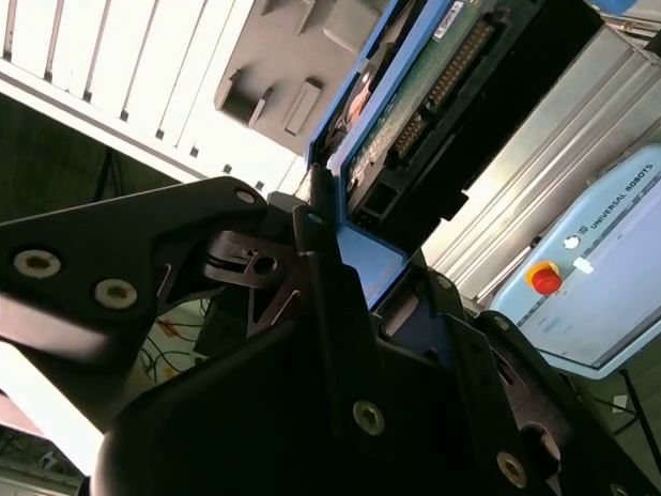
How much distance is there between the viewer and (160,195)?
0.094 meters

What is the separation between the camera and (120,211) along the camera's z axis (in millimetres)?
85

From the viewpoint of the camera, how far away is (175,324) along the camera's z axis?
152.3 centimetres

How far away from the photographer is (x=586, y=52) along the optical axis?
39.1 cm

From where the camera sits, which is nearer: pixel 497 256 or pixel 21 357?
pixel 21 357

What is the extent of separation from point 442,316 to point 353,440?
0.053 m

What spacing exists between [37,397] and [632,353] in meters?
0.678

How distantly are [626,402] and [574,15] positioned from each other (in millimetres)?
2255

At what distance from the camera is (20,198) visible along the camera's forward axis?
56.12 inches

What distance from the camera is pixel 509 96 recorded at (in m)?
0.112

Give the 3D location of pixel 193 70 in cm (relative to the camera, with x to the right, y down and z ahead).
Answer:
(-13.6, -17.6, 41.4)

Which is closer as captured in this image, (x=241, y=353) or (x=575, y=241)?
(x=241, y=353)

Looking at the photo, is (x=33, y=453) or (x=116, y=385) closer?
(x=116, y=385)

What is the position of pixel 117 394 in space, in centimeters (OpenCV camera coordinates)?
(-3.4, 2.3, 6.6)

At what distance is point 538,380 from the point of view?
107mm

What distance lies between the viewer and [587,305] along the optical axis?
0.516 m

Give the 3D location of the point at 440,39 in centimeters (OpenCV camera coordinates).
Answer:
(3.1, -6.0, 12.0)

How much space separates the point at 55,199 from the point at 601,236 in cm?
157.1

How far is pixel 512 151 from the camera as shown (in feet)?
1.465

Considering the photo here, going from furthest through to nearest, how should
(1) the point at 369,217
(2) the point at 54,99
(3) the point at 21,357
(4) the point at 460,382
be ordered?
(2) the point at 54,99, (1) the point at 369,217, (4) the point at 460,382, (3) the point at 21,357

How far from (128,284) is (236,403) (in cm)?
2.7

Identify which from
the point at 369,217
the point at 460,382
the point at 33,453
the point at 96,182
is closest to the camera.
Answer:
the point at 460,382

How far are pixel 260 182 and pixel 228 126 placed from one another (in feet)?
0.231
